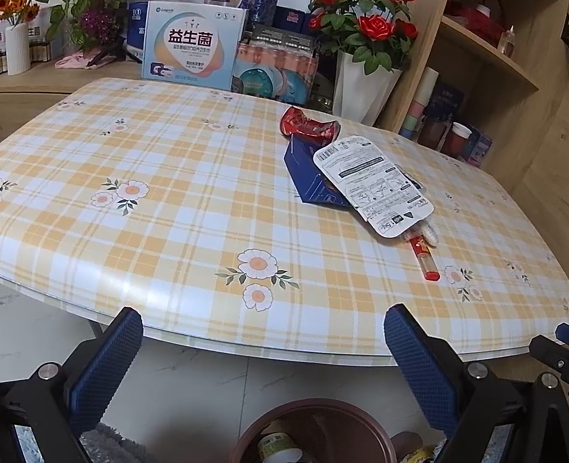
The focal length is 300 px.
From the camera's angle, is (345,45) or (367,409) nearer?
(345,45)

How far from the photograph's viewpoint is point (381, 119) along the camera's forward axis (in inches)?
31.18

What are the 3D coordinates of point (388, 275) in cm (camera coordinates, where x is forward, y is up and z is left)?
(32.6, -5.1, -11.9)

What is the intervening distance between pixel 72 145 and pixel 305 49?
656 mm

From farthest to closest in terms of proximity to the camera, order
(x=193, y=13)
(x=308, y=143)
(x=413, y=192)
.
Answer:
(x=193, y=13) → (x=308, y=143) → (x=413, y=192)

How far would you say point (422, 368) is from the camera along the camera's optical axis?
8.1cm

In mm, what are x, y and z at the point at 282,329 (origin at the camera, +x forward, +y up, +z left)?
(253, -85, 1)

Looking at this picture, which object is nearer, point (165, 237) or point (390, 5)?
point (165, 237)

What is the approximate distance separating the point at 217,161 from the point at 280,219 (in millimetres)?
136

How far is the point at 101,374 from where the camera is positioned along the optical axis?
0.229ft

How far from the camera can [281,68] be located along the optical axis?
641mm

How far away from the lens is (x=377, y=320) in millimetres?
277

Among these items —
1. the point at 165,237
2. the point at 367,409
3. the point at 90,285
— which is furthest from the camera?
the point at 367,409

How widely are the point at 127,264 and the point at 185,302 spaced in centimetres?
6.5

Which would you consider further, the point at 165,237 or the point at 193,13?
the point at 193,13

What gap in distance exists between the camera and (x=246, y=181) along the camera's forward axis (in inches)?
15.27

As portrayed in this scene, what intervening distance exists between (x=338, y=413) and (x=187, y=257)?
0.365m

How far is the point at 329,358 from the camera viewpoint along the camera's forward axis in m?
0.258

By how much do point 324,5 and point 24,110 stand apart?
968 millimetres

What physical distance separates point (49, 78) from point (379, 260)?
102.3 cm

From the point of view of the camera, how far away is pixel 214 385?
0.633 meters

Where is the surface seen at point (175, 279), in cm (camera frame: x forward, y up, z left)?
(24.9, -4.3, 9.5)

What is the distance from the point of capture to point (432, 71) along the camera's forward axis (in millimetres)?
647
